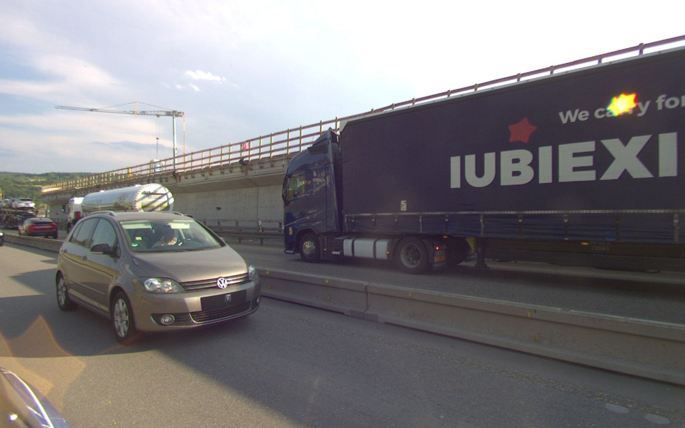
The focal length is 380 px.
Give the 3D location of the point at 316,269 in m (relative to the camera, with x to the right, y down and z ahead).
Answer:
(-0.72, 1.50, 10.46)

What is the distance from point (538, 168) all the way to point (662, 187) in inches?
74.2

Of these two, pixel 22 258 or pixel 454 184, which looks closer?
pixel 454 184

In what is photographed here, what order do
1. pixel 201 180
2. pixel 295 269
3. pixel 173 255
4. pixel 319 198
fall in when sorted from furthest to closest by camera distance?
pixel 201 180 → pixel 319 198 → pixel 295 269 → pixel 173 255

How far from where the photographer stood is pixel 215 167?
27553 mm

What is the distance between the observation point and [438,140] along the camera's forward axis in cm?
876

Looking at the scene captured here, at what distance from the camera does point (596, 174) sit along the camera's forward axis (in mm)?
6803

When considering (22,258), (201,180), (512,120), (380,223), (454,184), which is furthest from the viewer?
(201,180)

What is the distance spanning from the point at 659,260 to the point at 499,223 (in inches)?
102

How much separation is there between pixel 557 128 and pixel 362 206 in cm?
481

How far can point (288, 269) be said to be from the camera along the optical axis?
34.7ft

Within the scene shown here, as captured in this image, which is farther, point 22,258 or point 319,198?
point 22,258

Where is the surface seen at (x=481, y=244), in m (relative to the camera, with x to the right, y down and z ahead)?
(3.07, 0.65, 8.40)

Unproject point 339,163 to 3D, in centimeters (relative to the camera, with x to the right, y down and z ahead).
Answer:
(-10, -140, 1084)

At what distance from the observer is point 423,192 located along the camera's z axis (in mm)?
9017

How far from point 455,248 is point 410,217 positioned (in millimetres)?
1271

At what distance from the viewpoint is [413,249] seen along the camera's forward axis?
9317 mm

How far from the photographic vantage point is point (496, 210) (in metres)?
7.91

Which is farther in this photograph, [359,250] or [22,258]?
[22,258]

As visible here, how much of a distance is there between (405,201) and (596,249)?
3.99 meters

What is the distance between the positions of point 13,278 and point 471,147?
1181 centimetres

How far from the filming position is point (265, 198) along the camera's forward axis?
2526cm

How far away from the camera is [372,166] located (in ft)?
32.8
